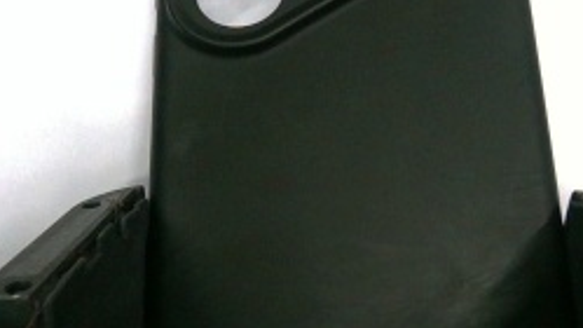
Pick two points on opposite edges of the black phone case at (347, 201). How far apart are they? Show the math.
True span ~ 7.1 cm
Edges: (153, 201), (556, 201)
Span in pixels = 556 - 153 = 403 px
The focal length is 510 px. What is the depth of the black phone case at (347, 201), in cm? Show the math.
Distance from the camera = focal length * true span / span in pixels = 510 * 7.1 / 403 = 9.0 cm
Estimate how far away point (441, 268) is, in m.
0.086
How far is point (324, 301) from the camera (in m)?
0.086
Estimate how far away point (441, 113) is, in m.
0.092
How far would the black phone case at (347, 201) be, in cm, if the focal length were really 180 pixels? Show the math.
Distance from the camera = focal length * true span / span in pixels = 180 * 7.1 / 403 = 3.2 cm
